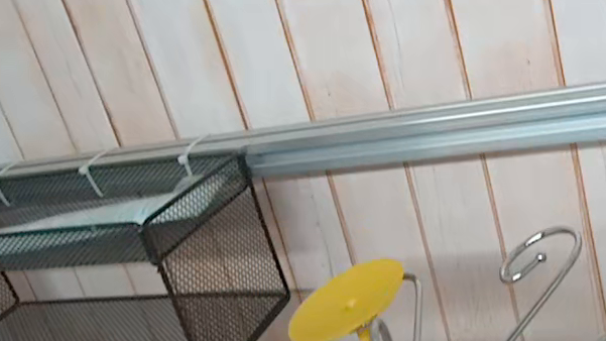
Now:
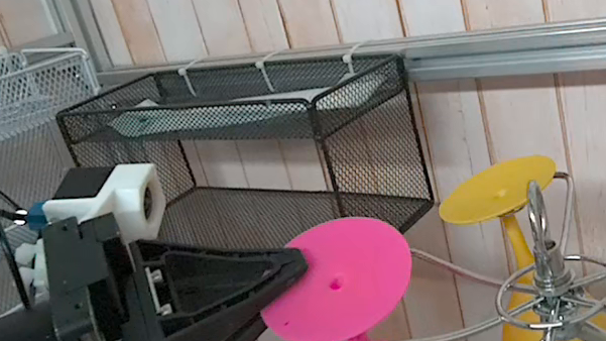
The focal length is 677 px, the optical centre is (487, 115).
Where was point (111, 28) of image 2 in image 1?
out of view
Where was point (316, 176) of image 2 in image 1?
[159, 282]
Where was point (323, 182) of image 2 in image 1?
[167, 289]
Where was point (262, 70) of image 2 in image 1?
[87, 175]
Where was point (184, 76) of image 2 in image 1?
out of view
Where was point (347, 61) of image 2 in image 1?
[183, 161]
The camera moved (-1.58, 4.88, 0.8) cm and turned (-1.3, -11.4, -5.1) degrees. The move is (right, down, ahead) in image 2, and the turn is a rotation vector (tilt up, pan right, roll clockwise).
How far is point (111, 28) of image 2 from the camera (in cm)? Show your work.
Match in image 1: out of view, so can't triangulate
Depth ≈ 78.2 cm
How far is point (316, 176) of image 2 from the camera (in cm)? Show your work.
Match in image 1: (159, 282)
Lens distortion: small, but non-square pixels can throw off triangulation
Depth ≈ 71.9 cm
